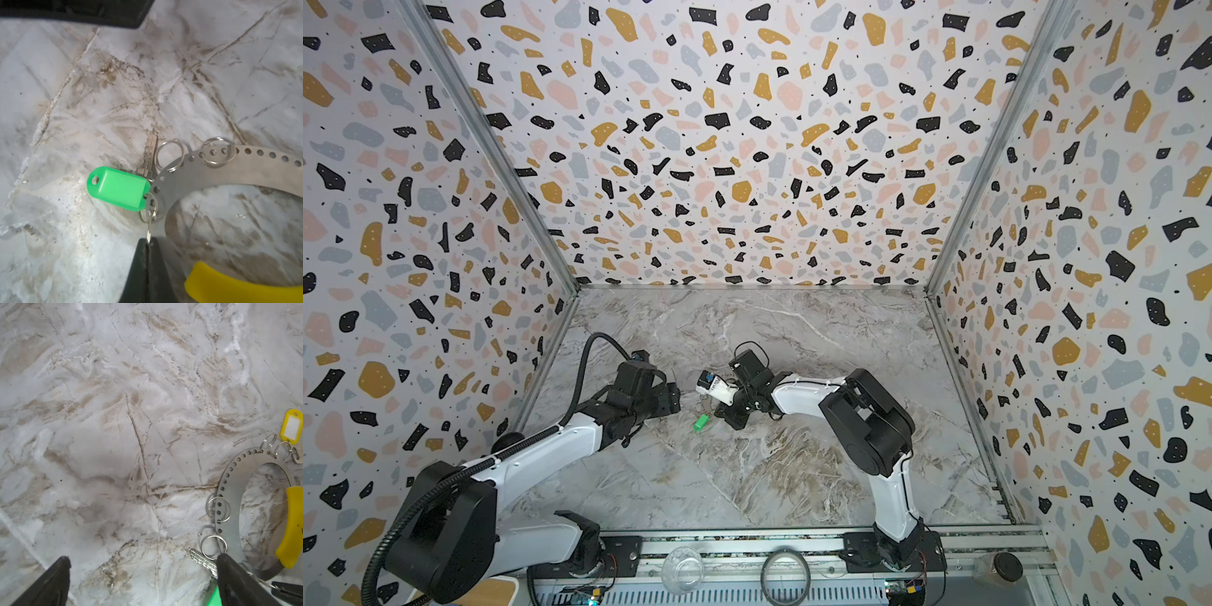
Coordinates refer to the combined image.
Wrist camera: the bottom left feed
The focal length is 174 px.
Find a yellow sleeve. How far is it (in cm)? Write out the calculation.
Position in the image: (295, 521)
Edges: (286, 568), (300, 486)
Apparent size = √((300 − 286)² + (568 − 486)²) = 83 px
Real size ≈ 8.1 cm
Distance from the camera = focal length × real size ÷ apparent size = 174 × 8.1 ÷ 83 = 17.0 cm
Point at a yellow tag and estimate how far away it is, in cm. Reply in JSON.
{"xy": [292, 425], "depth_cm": 21.9}
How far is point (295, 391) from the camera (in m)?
0.232
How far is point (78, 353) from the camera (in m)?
0.193
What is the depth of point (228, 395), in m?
0.213
